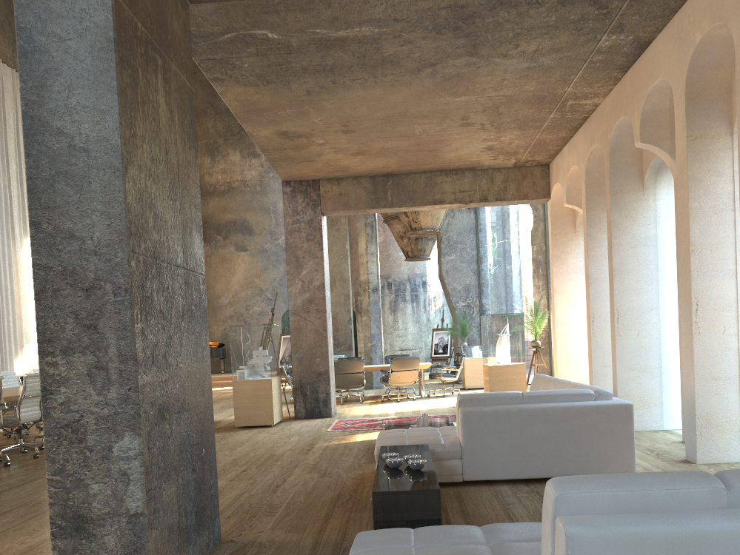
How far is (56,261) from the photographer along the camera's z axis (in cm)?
291

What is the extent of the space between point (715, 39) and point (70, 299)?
5204 mm

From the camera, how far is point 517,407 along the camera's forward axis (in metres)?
5.04

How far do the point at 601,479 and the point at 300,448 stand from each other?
5.79 m

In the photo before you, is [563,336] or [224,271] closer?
[563,336]

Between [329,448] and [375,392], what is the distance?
26.6 ft

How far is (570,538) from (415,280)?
2238cm

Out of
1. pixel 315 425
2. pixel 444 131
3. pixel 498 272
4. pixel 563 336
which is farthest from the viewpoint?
pixel 498 272

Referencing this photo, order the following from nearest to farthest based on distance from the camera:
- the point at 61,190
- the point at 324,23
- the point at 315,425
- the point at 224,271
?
the point at 61,190, the point at 324,23, the point at 315,425, the point at 224,271

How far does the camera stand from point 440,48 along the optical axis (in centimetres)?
633

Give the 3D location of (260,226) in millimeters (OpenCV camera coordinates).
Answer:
(-4058, -1837, 24600)

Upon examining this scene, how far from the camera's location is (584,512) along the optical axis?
1905 millimetres

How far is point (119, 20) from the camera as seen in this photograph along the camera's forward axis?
306cm

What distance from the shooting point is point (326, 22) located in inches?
226

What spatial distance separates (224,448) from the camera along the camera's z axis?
7.61m

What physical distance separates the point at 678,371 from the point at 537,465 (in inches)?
1087

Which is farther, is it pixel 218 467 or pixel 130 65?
pixel 218 467

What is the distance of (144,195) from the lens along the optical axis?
10.3 feet

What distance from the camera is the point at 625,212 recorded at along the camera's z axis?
25.1ft

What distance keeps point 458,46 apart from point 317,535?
4.57 metres

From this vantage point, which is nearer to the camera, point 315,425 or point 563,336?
point 315,425

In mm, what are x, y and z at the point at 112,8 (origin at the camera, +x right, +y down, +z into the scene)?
(-1112, -1151, 3009)

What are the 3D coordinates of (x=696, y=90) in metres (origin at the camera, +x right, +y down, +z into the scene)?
(2.74, -1.55, 5.72)
